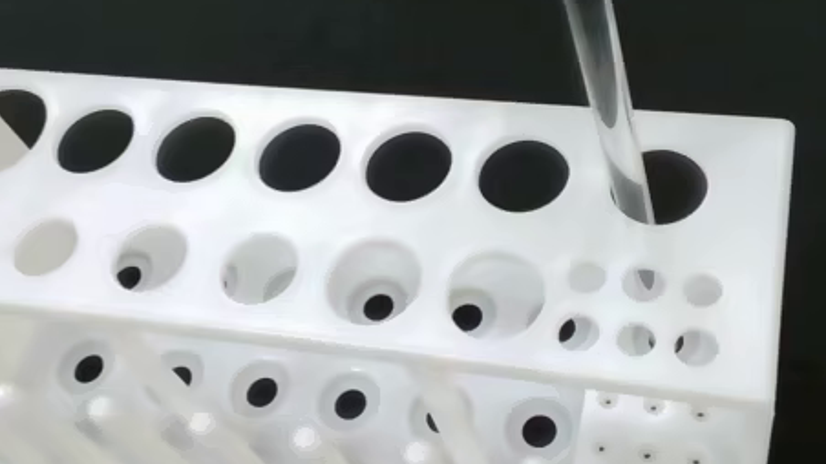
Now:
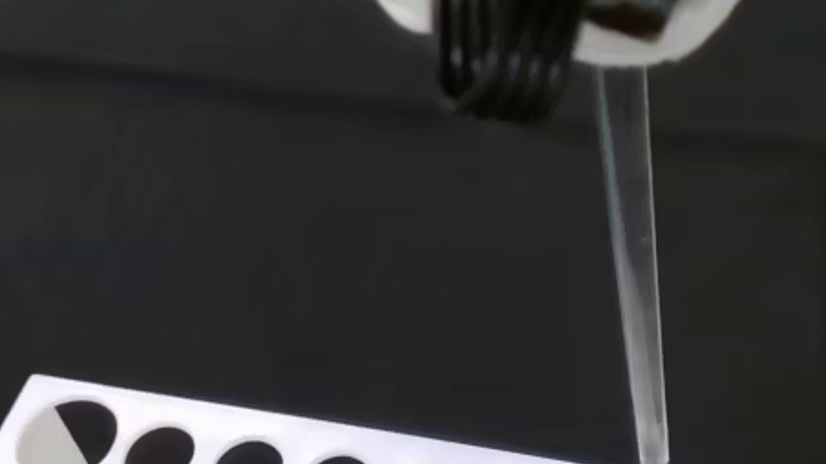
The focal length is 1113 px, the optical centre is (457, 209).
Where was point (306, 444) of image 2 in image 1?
[263, 115]
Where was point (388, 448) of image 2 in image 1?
[360, 111]
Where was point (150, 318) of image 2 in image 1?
[133, 34]
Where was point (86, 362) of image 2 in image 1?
hidden
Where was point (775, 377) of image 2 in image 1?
out of view
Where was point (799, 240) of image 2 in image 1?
out of view
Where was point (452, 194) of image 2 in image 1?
out of view
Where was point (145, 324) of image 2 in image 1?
[127, 40]
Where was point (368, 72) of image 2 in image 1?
out of view
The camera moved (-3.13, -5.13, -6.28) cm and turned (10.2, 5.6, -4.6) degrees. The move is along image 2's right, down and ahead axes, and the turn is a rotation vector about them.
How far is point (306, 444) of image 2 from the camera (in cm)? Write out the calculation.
Same point in image 1: (263, 115)
Lens distortion: small
With the camera's turn undone = (263, 115) rotated by (-10.2, -5.6, 4.6) degrees = (149, 294)
Disparity in x = 149 - 306 = -157 px
Pixels from centre = 149 - 457 = -308 px
Depth = (focal length * move right - pixels from centre * move ahead) / disparity = (1113 * (-3.13) - (-308) * (-6.28)) / (-157) = (-3483.69 - 1934.24) / (-157) = -5417.93 / (-157) = 34.5 cm
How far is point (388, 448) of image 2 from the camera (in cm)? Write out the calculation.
Same point in image 1: (360, 111)
Lens distortion: small
With the camera's turn undone = (360, 111) rotated by (-10.2, -5.6, 4.6) degrees = (249, 298)
Disparity in y = 298 - 448 = -150 px
Pixels from centre = 298 - 209 = 89 px
Depth = (focal length * move down - pixels from centre * move ahead) / disparity = (1113 * (-5.13) - 89 * (-6.28)) / (-150) = (-5709.69 - (-558.92)) / (-150) = -5150.77 / (-150) = 34.3 cm
